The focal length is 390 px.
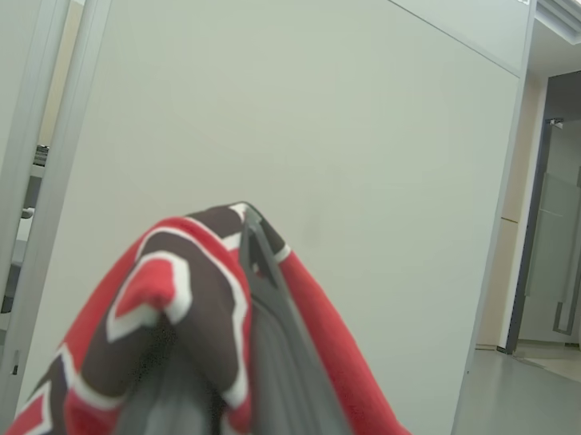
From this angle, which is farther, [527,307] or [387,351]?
[527,307]

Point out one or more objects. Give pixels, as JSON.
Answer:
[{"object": "red jersey", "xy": [177, 306]}]

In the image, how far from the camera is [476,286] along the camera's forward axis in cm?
101.3

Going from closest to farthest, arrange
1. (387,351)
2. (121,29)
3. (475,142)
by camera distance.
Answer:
(121,29) < (387,351) < (475,142)

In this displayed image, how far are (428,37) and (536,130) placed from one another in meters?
3.44

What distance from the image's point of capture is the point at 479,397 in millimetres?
2328

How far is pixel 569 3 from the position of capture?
10.425ft

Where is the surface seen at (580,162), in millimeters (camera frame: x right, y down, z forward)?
(2515, -494, 3859)

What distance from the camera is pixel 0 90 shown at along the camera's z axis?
0.46m

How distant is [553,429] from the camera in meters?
2.10

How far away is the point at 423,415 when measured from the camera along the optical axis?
949 mm

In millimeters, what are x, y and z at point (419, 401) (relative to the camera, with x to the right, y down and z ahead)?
(276, 402, 939)

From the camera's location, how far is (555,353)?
3550 millimetres

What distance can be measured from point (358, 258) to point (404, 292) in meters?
0.15

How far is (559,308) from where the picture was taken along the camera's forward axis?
3791 mm

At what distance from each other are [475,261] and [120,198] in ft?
2.70

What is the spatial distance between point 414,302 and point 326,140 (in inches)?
16.05

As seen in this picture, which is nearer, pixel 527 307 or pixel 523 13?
pixel 523 13
